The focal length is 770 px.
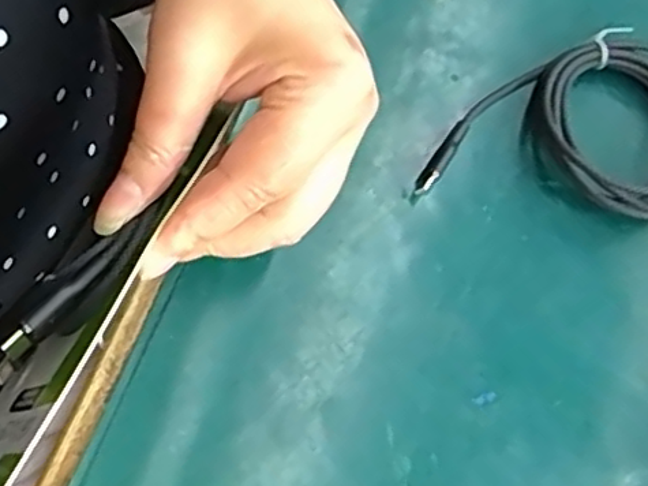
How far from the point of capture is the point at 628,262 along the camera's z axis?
1.161 feet

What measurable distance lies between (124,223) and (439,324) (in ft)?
0.51

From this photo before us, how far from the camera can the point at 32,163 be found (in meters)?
0.29

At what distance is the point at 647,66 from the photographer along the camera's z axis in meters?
0.37

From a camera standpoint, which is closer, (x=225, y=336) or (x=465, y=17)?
(x=225, y=336)

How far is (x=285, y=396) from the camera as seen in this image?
32.0 centimetres

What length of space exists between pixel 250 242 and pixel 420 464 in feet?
0.44

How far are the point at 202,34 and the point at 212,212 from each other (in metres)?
0.05

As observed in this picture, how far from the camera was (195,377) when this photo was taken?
1.047 ft

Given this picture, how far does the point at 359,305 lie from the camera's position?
0.33 m

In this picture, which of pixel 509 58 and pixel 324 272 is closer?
pixel 324 272

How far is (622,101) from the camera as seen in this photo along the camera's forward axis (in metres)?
0.37

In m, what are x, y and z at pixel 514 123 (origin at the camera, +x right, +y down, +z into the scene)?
(0.084, -0.054, 0.362)

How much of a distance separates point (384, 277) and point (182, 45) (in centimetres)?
15.2

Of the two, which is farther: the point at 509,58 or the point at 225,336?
the point at 509,58

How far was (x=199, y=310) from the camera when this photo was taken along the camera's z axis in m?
0.32

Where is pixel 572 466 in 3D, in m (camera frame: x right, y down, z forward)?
(0.098, 0.089, 0.331)

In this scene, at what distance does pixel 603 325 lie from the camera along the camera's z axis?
34.6 cm

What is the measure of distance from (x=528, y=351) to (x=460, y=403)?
0.04 meters

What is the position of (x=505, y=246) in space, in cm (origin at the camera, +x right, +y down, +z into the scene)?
(7.7, 0.1, 34.8)

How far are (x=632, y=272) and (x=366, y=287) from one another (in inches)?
4.51
